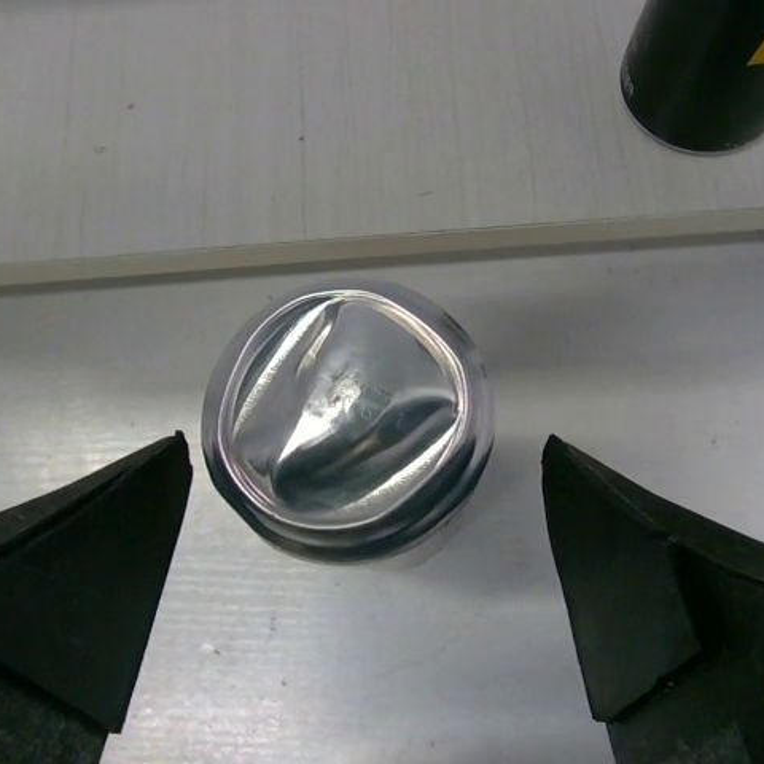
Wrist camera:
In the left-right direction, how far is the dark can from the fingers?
right 99 millimeters

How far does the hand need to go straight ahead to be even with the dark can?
102 millimeters

